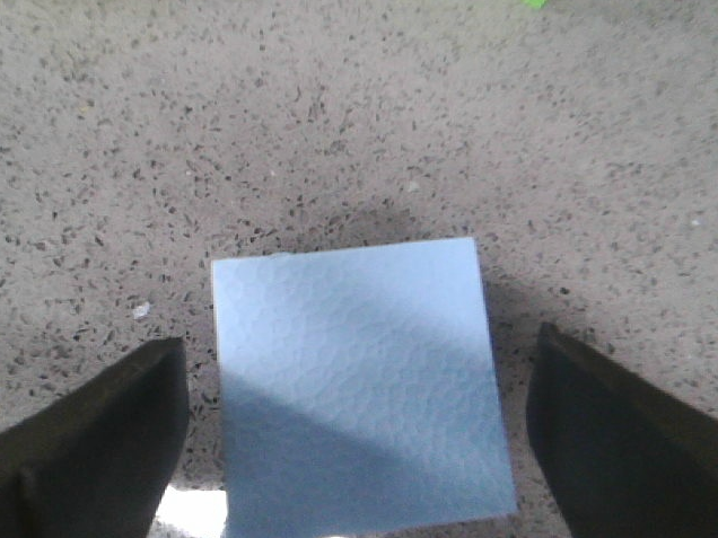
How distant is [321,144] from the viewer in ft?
0.621

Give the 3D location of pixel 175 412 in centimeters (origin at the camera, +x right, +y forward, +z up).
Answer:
(-3.4, 10.3, -2.6)

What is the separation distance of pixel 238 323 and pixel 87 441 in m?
0.046

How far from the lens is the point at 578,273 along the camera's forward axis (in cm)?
19.4

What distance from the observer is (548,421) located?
103mm

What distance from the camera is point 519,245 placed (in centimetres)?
19.3

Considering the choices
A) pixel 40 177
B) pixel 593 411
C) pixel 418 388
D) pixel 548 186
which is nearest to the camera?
pixel 593 411

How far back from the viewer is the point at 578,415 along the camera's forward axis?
0.093 meters

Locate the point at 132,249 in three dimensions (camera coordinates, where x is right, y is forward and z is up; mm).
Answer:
(-72, 176, 6)

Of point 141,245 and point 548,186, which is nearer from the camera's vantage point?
point 141,245

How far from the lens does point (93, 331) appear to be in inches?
6.75

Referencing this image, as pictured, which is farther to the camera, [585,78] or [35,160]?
[585,78]

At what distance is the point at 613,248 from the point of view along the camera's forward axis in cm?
19.7

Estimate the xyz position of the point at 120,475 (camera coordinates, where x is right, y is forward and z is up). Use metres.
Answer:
(-0.035, 0.083, -0.030)

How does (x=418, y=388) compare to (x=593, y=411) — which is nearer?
(x=593, y=411)

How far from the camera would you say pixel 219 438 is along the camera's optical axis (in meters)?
0.171

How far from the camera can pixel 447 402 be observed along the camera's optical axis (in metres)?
0.121

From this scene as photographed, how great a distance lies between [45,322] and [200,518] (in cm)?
7.5

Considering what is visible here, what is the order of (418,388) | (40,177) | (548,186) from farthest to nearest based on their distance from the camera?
(548,186) → (40,177) → (418,388)

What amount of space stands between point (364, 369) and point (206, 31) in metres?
0.138

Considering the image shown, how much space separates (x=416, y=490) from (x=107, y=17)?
17.8 cm

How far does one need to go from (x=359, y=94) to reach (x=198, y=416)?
120 mm

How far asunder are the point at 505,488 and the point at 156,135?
14.8cm
